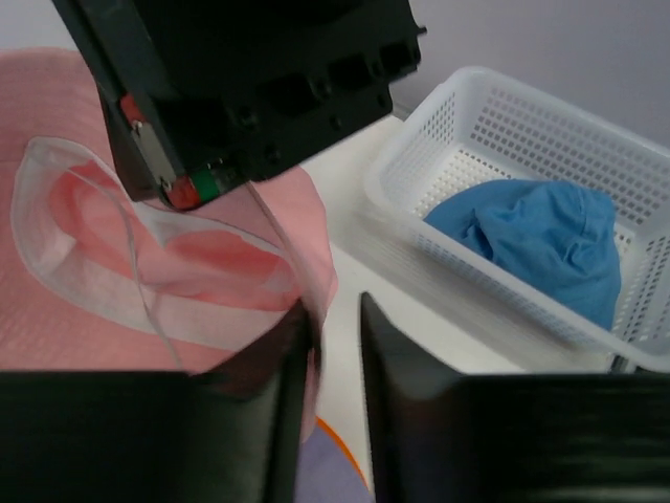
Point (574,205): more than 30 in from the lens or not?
No.
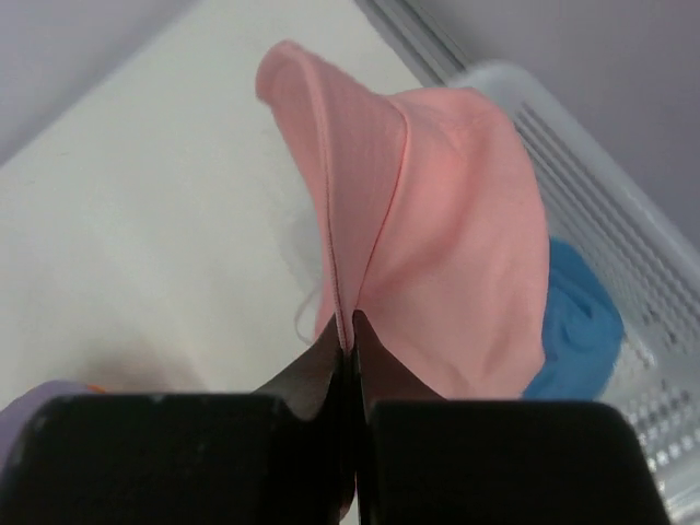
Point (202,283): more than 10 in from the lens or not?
Yes.
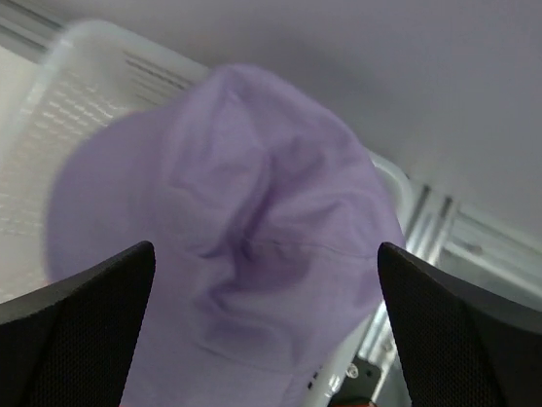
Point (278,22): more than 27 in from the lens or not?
No.
